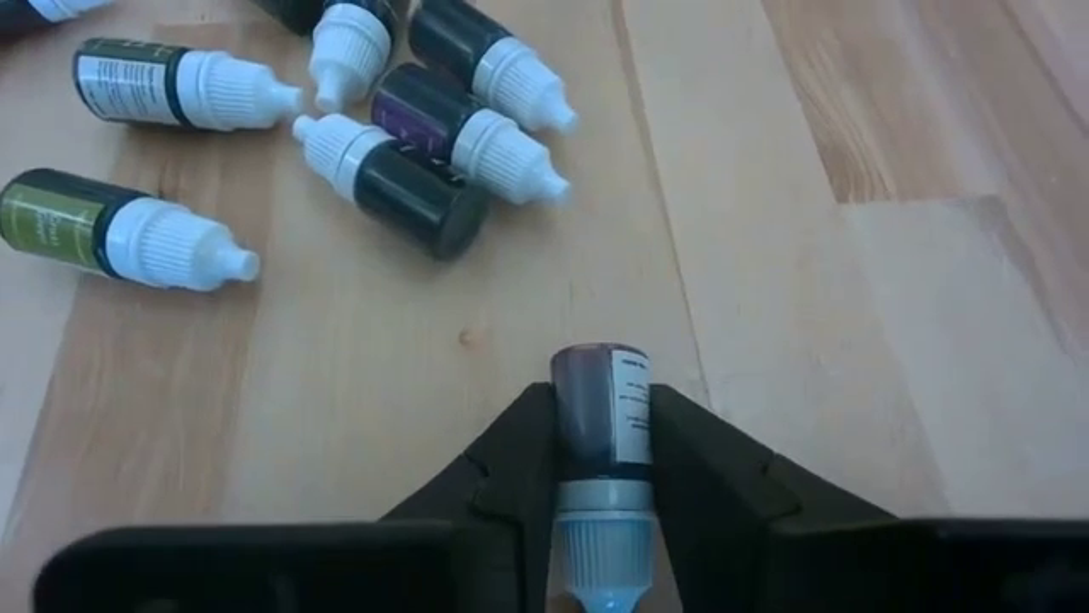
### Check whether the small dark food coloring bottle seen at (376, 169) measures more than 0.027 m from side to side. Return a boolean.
false

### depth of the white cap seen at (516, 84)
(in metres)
The white cap seen at (516, 84) is at a depth of 0.128 m.

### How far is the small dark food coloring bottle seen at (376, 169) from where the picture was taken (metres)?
Along the camera's viewing axis, the small dark food coloring bottle seen at (376, 169) is 0.113 m out.

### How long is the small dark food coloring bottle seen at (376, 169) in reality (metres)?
The estimate for the length of the small dark food coloring bottle seen at (376, 169) is 0.049 m.

